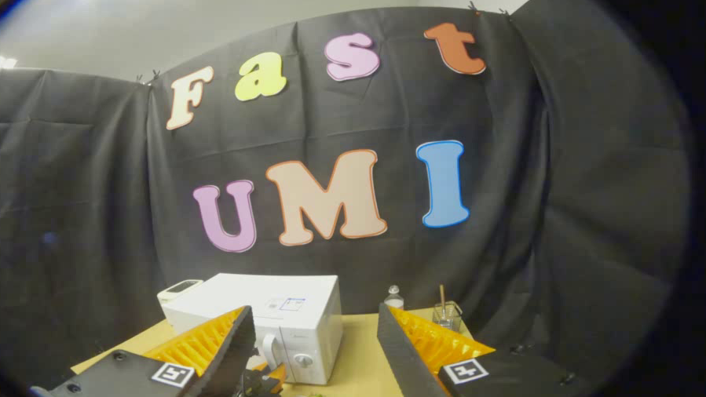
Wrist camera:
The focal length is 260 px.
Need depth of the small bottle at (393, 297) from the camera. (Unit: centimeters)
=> 69.3 cm.
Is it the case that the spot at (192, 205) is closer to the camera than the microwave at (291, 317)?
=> Nope.
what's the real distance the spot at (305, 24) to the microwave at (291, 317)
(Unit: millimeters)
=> 1142 mm.
